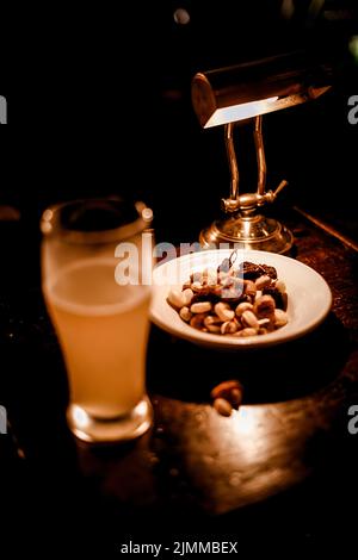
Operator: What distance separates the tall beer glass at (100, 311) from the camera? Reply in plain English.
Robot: Relative to the camera, the tall beer glass at (100, 311) sits at a depth of 61.6 cm.
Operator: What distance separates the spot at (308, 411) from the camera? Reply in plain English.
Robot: Relative to the camera, the spot at (308, 411) sits at a depth of 68.5 cm.
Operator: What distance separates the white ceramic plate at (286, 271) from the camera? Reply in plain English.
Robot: Relative to the camera, the white ceramic plate at (286, 271) sits at a depth of 81.9 cm.
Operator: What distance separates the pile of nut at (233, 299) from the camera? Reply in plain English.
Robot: Relative to the camera, the pile of nut at (233, 299) sits at a depth of 76.5 cm.
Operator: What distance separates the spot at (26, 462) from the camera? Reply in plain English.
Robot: Relative to the camera, the spot at (26, 462) sits at a depth of 65.4 cm.
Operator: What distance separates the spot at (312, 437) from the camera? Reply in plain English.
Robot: Relative to the camera, the spot at (312, 437) sits at a depth of 66.4 cm.
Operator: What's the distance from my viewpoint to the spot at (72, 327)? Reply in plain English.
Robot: From where the picture was taken, the spot at (72, 327) is about 62.8 cm away.
